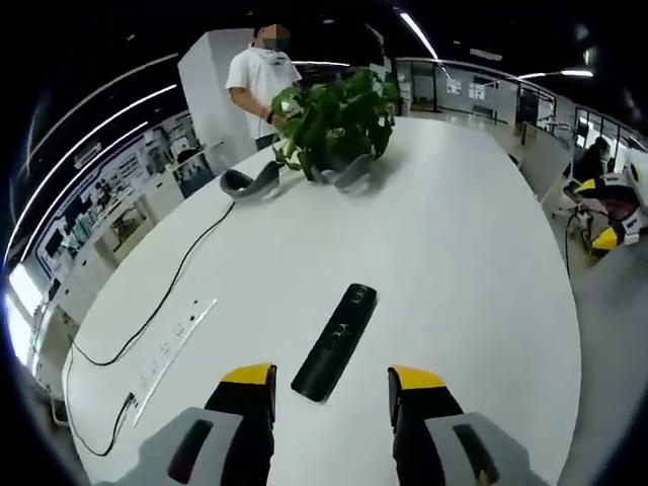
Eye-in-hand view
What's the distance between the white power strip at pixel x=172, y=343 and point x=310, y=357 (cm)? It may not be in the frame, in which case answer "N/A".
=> 23.6 cm
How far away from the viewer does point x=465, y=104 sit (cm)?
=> 417.0 cm
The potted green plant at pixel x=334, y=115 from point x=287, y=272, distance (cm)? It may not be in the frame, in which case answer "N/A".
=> 35.5 cm
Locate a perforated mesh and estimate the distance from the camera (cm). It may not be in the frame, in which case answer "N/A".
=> N/A
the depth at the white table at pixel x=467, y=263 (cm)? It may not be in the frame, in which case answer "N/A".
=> 27.4 cm
